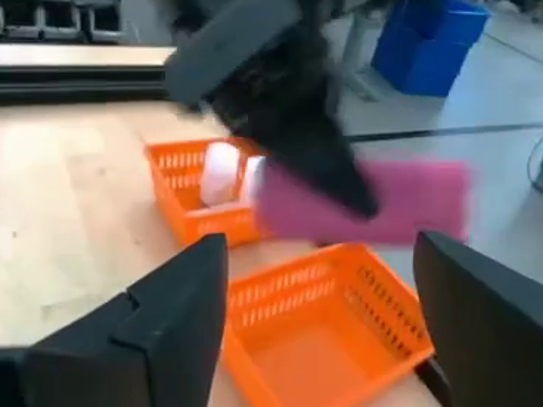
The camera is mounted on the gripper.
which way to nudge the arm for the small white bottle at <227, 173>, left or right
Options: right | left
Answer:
left
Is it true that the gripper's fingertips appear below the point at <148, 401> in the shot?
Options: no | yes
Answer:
no
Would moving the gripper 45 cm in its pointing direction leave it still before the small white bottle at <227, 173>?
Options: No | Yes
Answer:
No
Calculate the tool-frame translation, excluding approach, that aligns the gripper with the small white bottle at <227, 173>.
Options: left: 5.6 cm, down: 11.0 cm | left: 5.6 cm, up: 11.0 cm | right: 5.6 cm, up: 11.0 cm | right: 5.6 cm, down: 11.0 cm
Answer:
left: 5.6 cm, down: 11.0 cm
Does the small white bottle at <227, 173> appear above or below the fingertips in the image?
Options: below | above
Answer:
above
